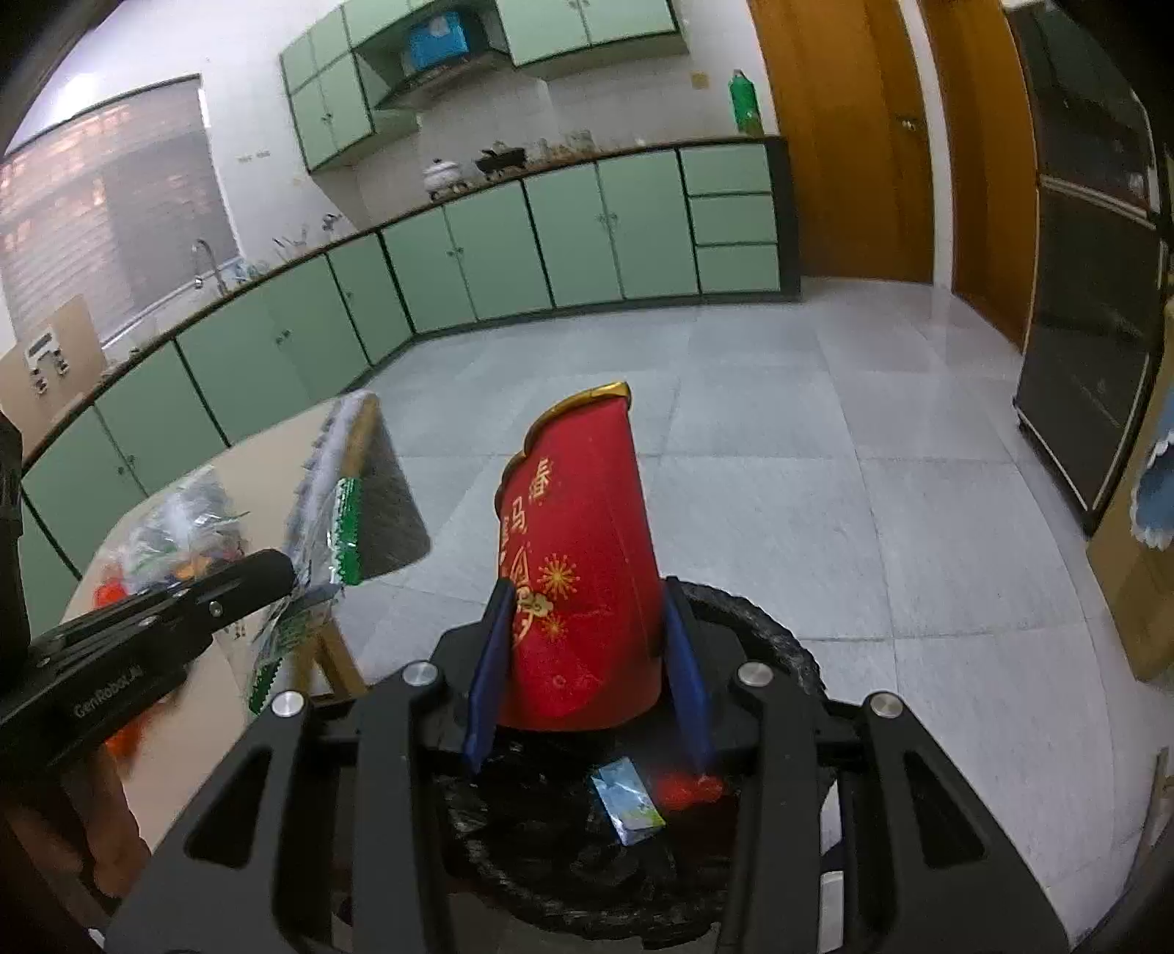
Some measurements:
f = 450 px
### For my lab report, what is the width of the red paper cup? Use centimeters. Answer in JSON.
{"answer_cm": 4.1}

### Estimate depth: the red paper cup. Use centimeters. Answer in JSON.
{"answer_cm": 10.1}

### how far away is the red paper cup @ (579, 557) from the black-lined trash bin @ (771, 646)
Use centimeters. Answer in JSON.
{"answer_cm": 31.2}

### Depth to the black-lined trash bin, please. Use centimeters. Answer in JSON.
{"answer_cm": 34.2}

